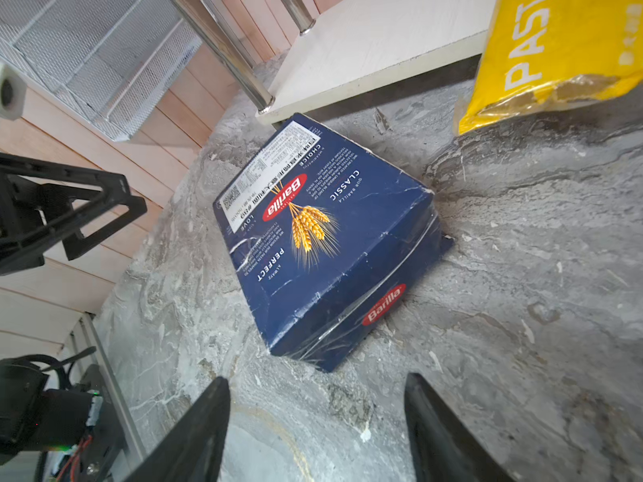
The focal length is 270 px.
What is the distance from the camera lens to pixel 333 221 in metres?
0.188

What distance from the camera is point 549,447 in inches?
5.42

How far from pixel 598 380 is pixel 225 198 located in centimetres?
30.1

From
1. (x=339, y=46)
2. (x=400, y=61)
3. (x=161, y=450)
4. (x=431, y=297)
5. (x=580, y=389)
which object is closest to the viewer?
(x=161, y=450)

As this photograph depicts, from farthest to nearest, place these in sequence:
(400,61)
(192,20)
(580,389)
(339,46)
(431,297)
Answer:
(339,46) > (192,20) > (400,61) > (431,297) > (580,389)

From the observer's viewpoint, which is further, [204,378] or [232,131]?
[232,131]

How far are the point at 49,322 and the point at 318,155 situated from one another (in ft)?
2.302

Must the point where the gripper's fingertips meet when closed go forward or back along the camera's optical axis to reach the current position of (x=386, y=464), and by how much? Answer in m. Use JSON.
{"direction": "forward", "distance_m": 0.074}

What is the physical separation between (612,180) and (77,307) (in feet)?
2.806

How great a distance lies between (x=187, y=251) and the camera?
1.461 feet

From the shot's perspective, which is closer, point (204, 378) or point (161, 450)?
point (161, 450)

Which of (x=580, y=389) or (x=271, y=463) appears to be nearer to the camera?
(x=580, y=389)

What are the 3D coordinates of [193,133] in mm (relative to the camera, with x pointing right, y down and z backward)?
(-346, -270, -708)

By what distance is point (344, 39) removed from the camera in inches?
12.87

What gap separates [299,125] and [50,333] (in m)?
0.696

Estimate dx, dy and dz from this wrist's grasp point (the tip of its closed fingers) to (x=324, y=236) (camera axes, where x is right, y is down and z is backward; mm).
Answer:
(6, -52, -91)

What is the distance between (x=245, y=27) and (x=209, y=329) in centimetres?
72.6

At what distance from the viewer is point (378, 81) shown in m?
0.260

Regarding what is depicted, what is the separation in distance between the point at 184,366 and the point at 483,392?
0.999 feet

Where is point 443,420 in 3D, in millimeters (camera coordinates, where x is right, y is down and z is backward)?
(32, 45, -74)

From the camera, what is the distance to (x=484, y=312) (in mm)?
178

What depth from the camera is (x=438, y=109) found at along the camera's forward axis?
279mm

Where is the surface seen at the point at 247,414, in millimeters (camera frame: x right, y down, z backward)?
(-66, 143, -239)

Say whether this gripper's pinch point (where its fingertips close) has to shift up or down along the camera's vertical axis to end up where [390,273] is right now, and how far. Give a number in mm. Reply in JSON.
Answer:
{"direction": "up", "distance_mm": 29}

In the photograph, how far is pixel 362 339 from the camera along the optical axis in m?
0.206

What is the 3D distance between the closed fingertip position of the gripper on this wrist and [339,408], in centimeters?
12.4

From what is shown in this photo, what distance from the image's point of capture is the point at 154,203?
2.189 ft
